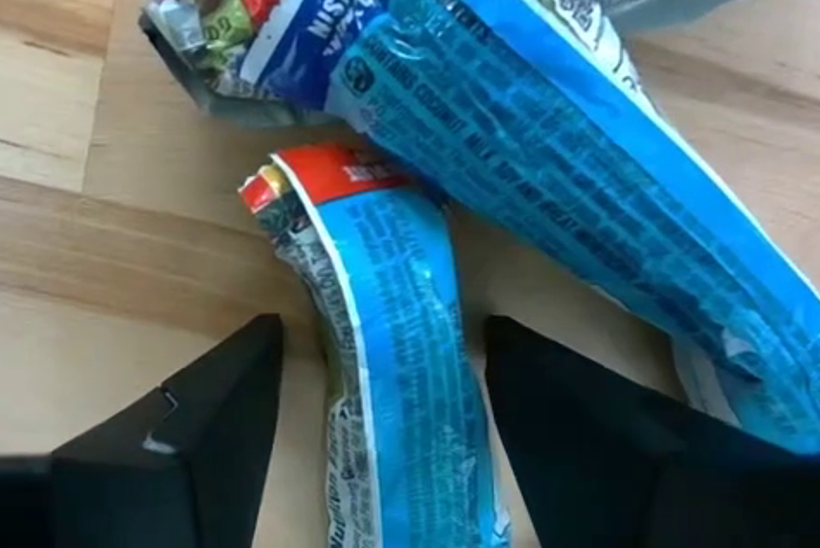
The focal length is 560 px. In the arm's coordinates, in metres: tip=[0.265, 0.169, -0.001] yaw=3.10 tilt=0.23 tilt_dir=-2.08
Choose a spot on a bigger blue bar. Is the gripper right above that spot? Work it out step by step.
Bigger blue bar: at (587, 152)
Spot straight below the gripper: (384, 339)
Error right in the picture ≈ 0.019 m
Error up in the picture ≈ 0.036 m
Picture right, in the arm's axes = (cos(yaw), sin(yaw)) = (cos(3.10), sin(3.10)) = (-0.999, 0.042)
Picture up, in the arm's axes = (-sin(yaw), cos(yaw)) = (-0.042, -0.999)
Move = error right × picture right + error up × picture up = 0.019 × (-0.999, 0.042) + 0.036 × (-0.042, -0.999) = (-0.020, -0.035) m
New position = tip + move = (0.265, 0.169) + (-0.020, -0.035) = (0.245, 0.134) m
Length of the move = √((-0.020)² + (-0.035)²) = 0.040 m
Lined up (within 0.02 m)? 0.040 ≥ 0.02, so no
